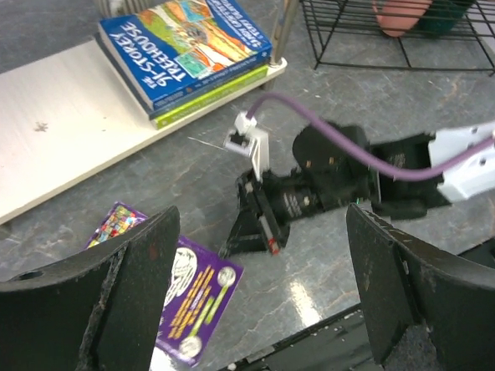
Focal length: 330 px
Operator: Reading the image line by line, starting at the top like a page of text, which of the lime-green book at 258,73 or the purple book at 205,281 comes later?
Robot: The purple book.
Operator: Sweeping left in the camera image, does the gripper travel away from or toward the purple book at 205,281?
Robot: Toward.
